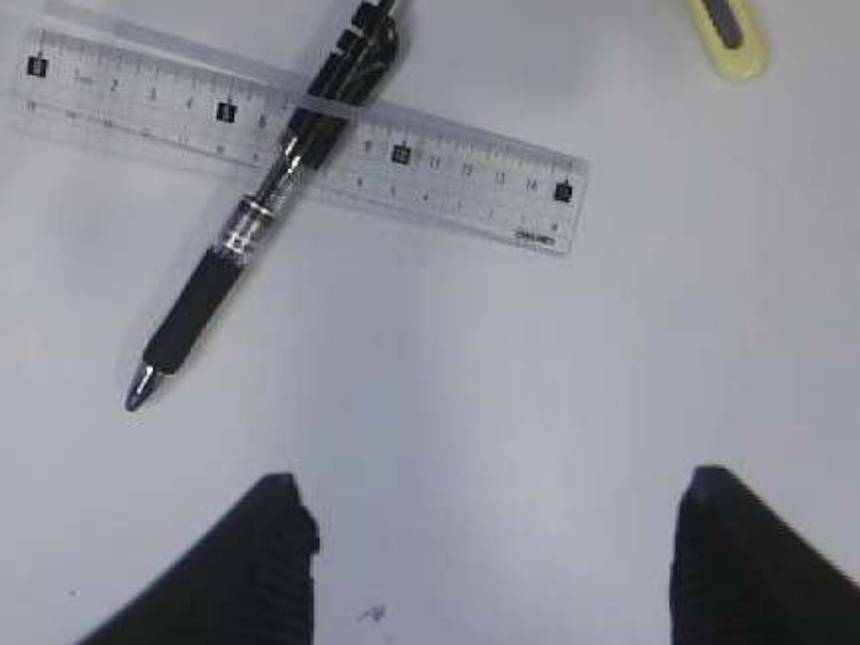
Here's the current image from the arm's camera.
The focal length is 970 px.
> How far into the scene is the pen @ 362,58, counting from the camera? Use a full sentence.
Relative to the camera, the pen @ 362,58 sits at a depth of 27.9 centimetres.
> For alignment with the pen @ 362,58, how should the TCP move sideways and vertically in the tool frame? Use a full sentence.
Depth aside, aligning with the pen @ 362,58 needs a move of 3.2 centimetres to the left and 1.9 centimetres up.
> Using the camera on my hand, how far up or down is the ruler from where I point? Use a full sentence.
In the tool frame, the ruler's up/down displacement from the approach line is 1.3 centimetres up.
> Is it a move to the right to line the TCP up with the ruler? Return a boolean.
false
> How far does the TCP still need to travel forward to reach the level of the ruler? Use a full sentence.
The ruler lies ahead of the gripper tips, along the gripper axis, by 17.3 centimetres.
